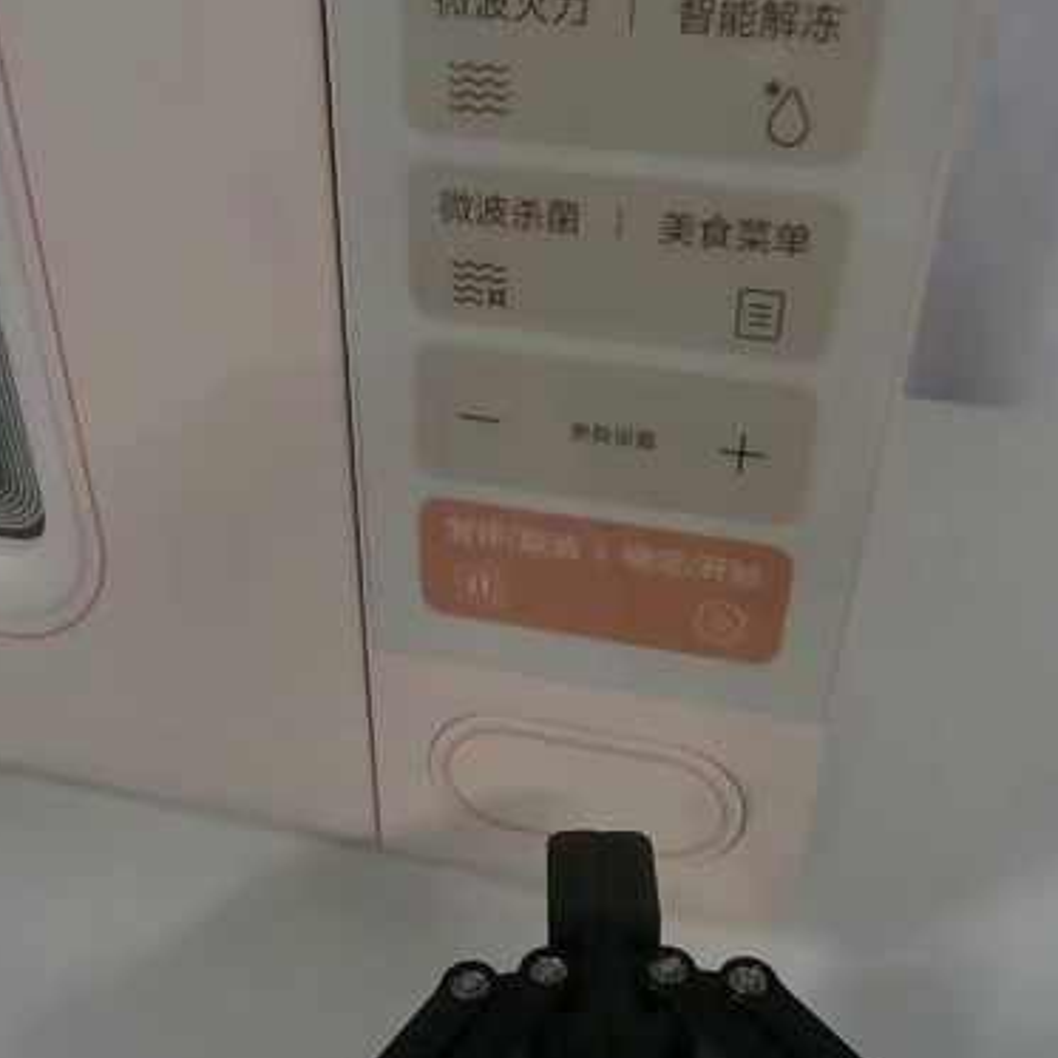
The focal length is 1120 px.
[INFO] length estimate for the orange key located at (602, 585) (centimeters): 6.0
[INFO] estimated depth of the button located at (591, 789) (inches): 8.1
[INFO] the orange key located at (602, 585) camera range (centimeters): 18.0
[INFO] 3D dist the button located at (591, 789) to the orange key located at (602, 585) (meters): 0.047
